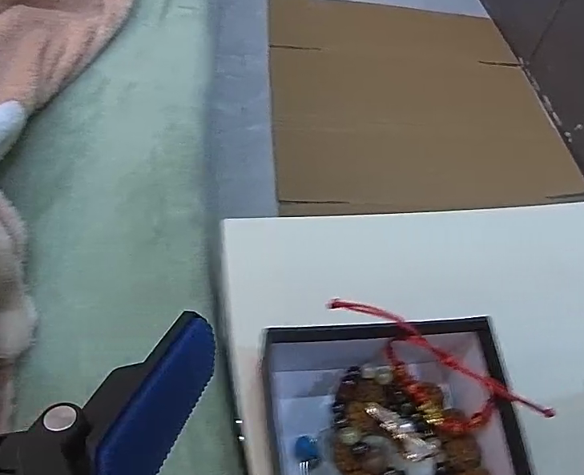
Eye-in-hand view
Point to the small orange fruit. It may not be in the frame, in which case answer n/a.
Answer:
n/a
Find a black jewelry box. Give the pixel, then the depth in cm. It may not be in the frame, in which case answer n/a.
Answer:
(517, 466), 18.5 centimeters
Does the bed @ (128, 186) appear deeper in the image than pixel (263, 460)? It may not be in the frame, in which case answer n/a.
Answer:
Yep
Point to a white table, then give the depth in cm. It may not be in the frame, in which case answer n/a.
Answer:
(489, 247), 31.1 centimeters
